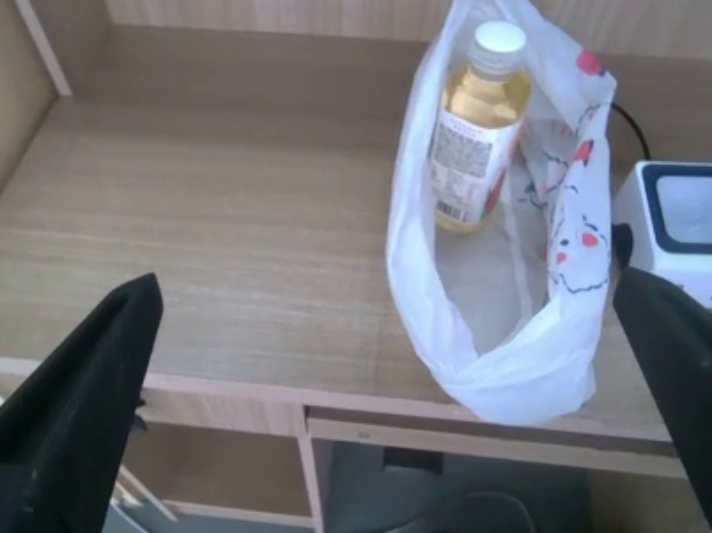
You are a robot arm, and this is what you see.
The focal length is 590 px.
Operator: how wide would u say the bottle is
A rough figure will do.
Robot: 6cm or so.
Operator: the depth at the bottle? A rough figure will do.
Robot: Its depth is about 41cm.
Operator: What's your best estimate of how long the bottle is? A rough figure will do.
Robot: 17cm.
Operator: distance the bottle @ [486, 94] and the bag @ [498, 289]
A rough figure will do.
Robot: About 16cm apart.
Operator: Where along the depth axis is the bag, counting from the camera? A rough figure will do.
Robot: Close to 49cm.
